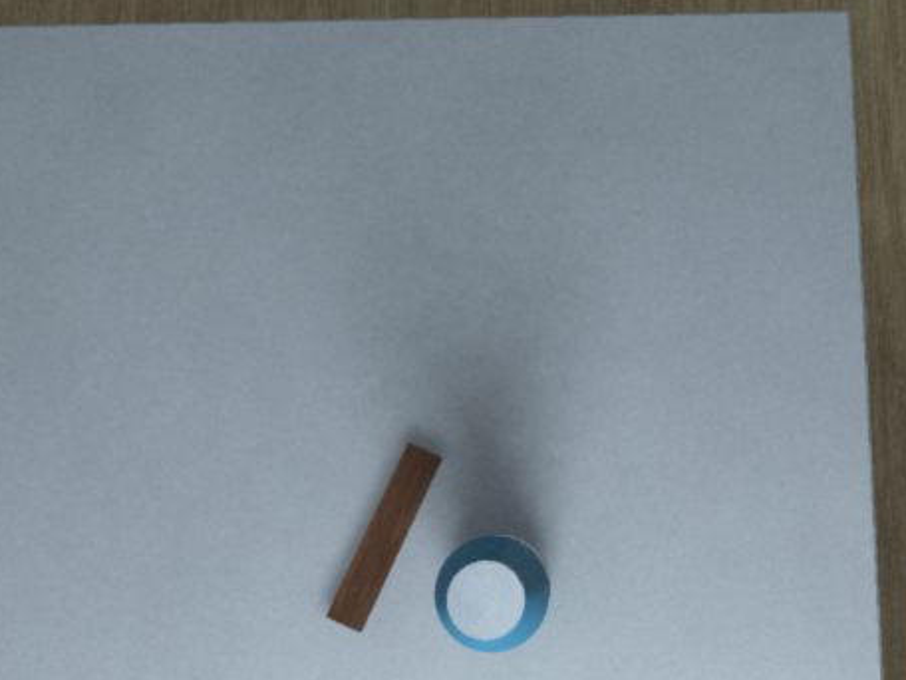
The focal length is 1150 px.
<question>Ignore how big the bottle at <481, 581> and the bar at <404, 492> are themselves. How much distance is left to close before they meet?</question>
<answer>roughly 1.2 in</answer>
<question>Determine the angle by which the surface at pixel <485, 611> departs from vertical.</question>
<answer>roughly 90°</answer>
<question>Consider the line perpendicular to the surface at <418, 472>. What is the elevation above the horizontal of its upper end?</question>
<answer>roughly 89°</answer>
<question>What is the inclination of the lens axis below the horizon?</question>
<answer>roughly 79°</answer>
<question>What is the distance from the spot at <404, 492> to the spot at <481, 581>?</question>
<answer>roughly 5.7 in</answer>
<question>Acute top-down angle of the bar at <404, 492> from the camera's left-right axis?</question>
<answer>roughly 65°</answer>
